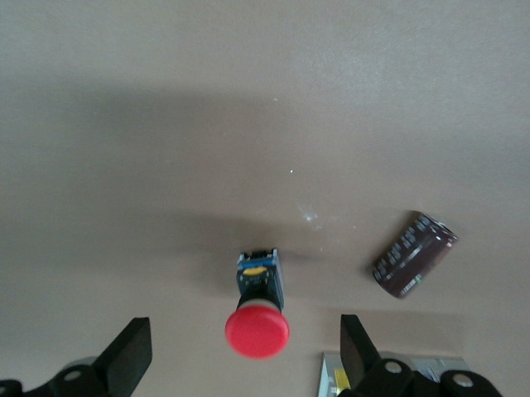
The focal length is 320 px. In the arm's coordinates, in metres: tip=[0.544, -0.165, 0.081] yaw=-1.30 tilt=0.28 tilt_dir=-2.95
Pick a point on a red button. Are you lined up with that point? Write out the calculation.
Red button: at (257, 330)
Going straight down, the gripper lands at: (256, 239)
Gap right in the picture ≈ 0.003 m
Gap up in the picture ≈ -0.022 m
Picture right, in the arm's axes = (cos(yaw), sin(yaw)) = (cos(-1.30), sin(-1.30)) = (0.267, -0.964)
Picture up, in the arm's axes = (-sin(yaw), cos(yaw)) = (0.964, 0.267)
Move = gap right × picture right + gap up × picture up = 0.003 × (0.267, -0.964) + (-0.022) × (0.964, 0.267) = (-0.020, -0.009) m
Goal = tip + move = (0.544, -0.165) + (-0.020, -0.009) = (0.524, -0.174) m
Length of the move = √((-0.020)² + (-0.009)²) = 0.022 m
Lined up (within 0.02 m)? 0.022 ≥ 0.02, so no
